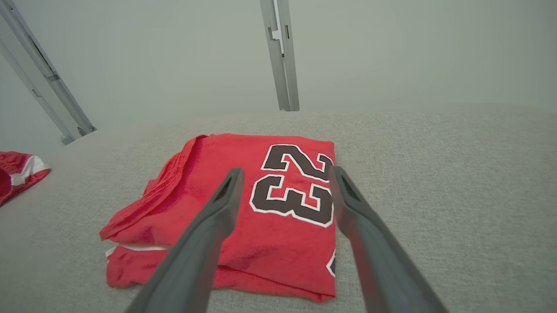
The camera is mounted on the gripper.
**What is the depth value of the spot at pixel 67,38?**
Approx. 0.82 m

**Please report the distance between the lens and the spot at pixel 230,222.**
Approx. 0.09 m

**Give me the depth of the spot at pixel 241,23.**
Approx. 0.65 m

